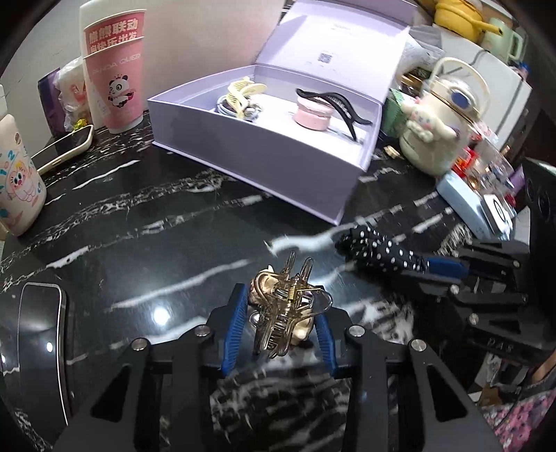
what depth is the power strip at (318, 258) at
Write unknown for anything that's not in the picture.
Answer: unknown
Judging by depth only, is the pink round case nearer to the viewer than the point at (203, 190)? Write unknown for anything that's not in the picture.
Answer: no
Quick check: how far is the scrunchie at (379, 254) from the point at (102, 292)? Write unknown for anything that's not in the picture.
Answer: Close to 199 mm.
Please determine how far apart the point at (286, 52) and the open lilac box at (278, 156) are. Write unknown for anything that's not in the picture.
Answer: The distance is about 273 mm.
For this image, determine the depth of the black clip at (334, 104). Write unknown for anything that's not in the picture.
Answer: The depth is 235 mm.
